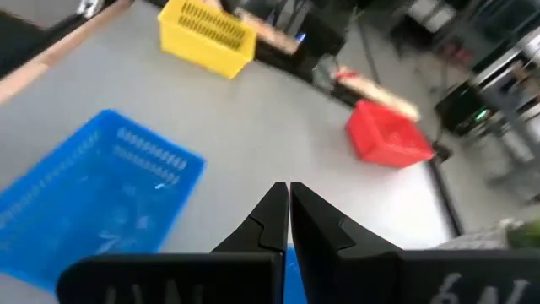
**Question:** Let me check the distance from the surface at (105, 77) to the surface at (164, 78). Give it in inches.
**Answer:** ~3.1in

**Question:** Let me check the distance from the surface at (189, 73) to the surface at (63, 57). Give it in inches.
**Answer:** ~6.3in

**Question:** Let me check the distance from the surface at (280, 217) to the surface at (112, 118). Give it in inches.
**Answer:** ~9.8in

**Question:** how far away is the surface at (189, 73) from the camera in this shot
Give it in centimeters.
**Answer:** ~43.3cm

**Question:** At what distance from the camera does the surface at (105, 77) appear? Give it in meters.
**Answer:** ~0.353m

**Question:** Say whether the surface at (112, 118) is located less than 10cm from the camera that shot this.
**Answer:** no

